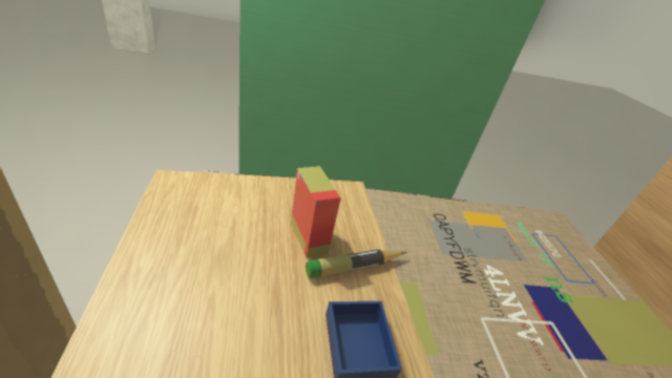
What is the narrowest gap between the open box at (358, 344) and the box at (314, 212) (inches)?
3.0 inches
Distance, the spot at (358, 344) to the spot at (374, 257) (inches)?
4.0 inches
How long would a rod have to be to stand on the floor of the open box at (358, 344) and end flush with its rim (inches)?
0.7 inches
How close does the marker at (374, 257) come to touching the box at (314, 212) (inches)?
0.6 inches
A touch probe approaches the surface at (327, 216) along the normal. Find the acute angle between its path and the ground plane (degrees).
0°
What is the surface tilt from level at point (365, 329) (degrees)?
0°
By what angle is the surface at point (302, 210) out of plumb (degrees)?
0°
